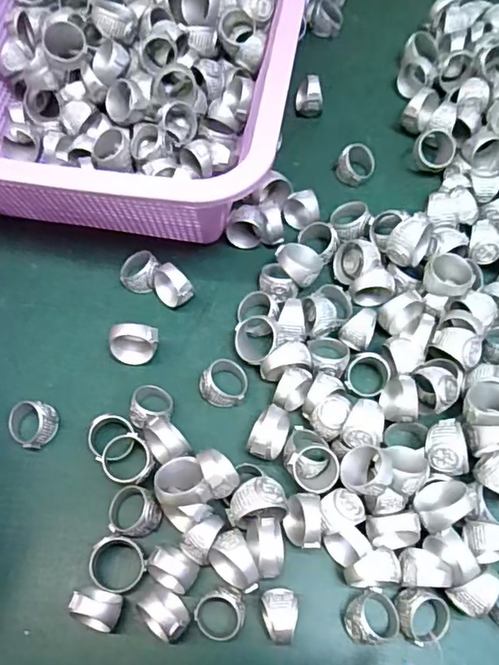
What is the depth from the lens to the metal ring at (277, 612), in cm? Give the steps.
Edge pixels: (279, 587), (279, 644)
True size across the view ≈ 2.7 cm
Apparent size = 644 - 587 = 57 px
Focal length ≈ 540 px
Depth = focal length · true size / apparent size = 540 · 2.7 / 57 = 25.6 cm
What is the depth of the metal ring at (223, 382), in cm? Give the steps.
Edge pixels: (198, 382), (248, 382)
True size across the view ≈ 2.8 cm
Apparent size = 248 - 198 = 50 px
Depth = focal length · true size / apparent size = 540 · 2.8 / 50 = 30.2 cm
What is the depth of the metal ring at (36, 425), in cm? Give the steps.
Edge pixels: (7, 425), (59, 425)
True size across the view ≈ 2.9 cm
Apparent size = 59 - 7 = 52 px
Depth = focal length · true size / apparent size = 540 · 2.9 / 52 = 30.1 cm
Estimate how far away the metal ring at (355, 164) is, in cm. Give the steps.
Edge pixels: (355, 142), (355, 186)
True size across the view ≈ 2.9 cm
Apparent size = 186 - 142 = 44 px
Depth = focal length · true size / apparent size = 540 · 2.9 / 44 = 35.6 cm
